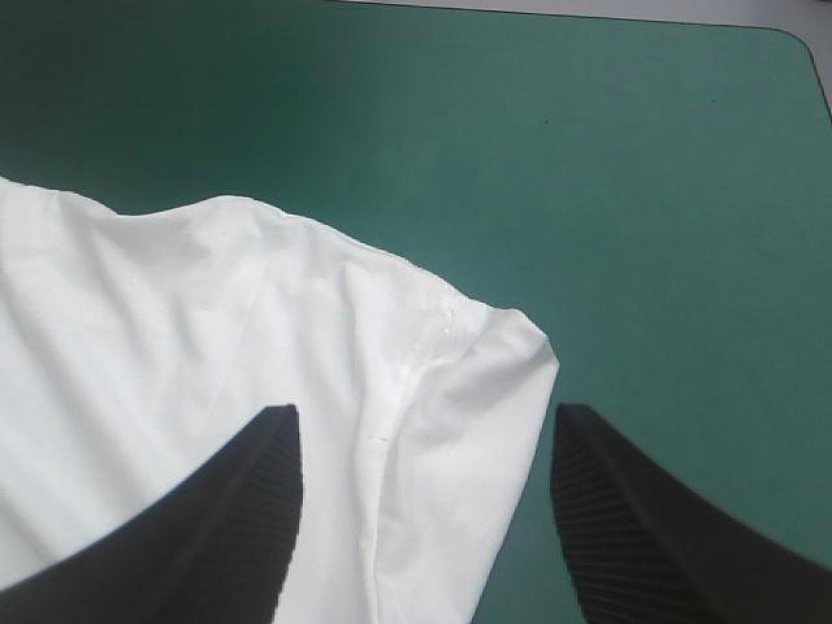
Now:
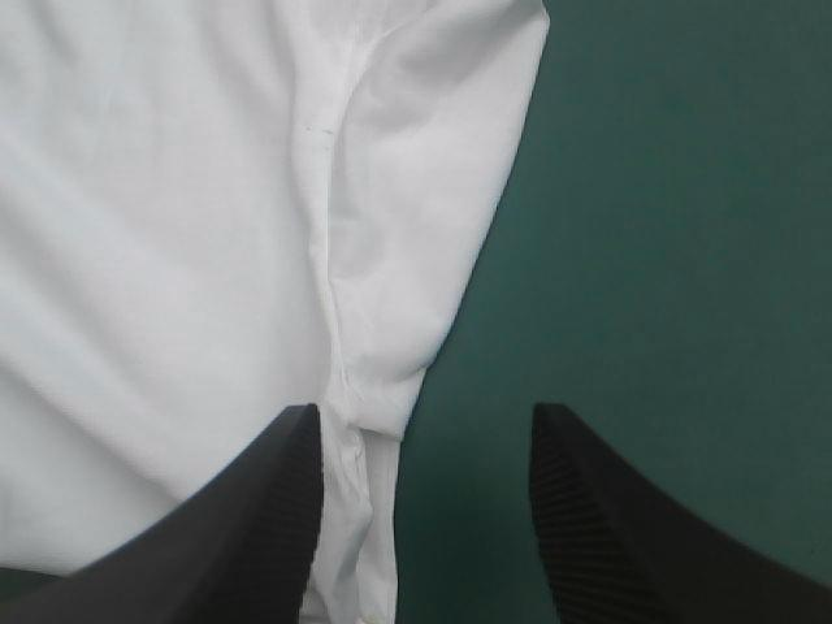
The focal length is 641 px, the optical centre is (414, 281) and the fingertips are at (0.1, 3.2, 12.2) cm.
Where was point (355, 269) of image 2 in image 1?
[395, 565]
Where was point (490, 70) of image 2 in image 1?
[512, 400]
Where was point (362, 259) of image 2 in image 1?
[401, 556]
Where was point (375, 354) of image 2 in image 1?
out of view
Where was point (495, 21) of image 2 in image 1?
[517, 367]
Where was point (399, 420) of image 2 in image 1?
out of view
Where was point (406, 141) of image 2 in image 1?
[444, 455]
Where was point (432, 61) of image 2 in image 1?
[468, 393]
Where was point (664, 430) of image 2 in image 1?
out of view
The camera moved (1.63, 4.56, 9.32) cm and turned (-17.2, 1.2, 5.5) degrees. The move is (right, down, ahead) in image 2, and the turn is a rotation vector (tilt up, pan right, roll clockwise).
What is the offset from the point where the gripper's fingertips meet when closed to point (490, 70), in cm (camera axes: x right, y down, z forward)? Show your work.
Match in image 1: (512, 400)
Lens distortion: small
Corrected for the turn = (512, 400) rotated by (17.2, -1.2, -5.5) degrees = (499, 197)
Shift in y = 197 - 70 = 127 px
Pixels from centre = 197 - 281 = -84 px
Depth = (focal length * move down - pixels from centre * move ahead) / shift = (641 * 4.56 - (-84) * 9.32) / 127 = (2922.96 - (-782.88)) / 127 = 3705.84 / 127 = 29.2 cm
Right of the camera = (x - centre x) * depth / focal length = (490 - 414) * 29.2 / 641 = 3.5 cm
Down from the camera = (y - centre y) * depth / focal length = (70 - 281) * 29.2 / 641 = -9.6 cm
Offset = (right, down, depth) - fingertips = (3.5, -9.6, 29.2) - (0.1, 3.2, 12.2) = (3.4, -12.8, 17.0) cm
Between the fingers? no
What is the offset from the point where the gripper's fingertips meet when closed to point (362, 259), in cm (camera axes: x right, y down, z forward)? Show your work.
Match in image 1: (401, 556)
Lens distortion: small
Corrected for the turn = (401, 556) rotated by (17.2, -1.2, -5.5) degrees = (405, 349)
Shift in y = 349 - 259 = 90 px
Pixels from centre = 349 - 281 = 68 px
Depth = (focal length * move down - pixels from centre * move ahead) / shift = (641 * 4.56 - 68 * 9.32) / 90 = (2922.96 - 633.76) / 90 = 2289.2 / 90 = 25.4 cm
Right of the camera = (x - centre x) * depth / focal length = (362 - 414) * 25.4 / 641 = -2.1 cm
Down from the camera = (y - centre y) * depth / focal length = (259 - 281) * 25.4 / 641 = -0.9 cm
Offset = (right, down, depth) - fingertips = (-2.1, -0.9, 25.4) - (0.1, 3.2, 12.2) = (-2.2, -4.1, 13.2) cm
Between the fingers? no
